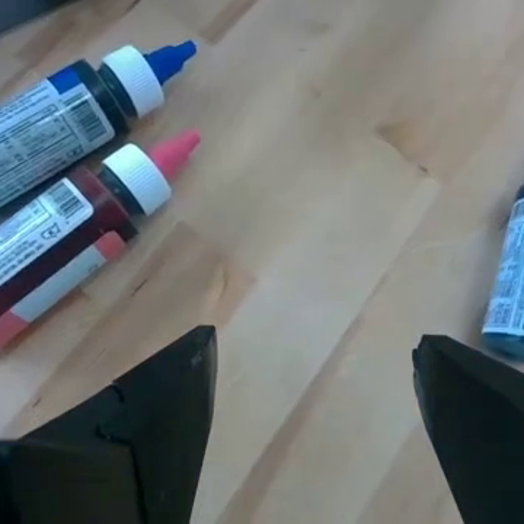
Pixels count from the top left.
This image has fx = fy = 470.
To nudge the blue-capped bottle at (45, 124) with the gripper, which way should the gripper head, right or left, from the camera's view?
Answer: Left
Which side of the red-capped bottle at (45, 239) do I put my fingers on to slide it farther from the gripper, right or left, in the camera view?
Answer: Right
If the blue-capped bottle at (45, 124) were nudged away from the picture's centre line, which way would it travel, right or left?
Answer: Left
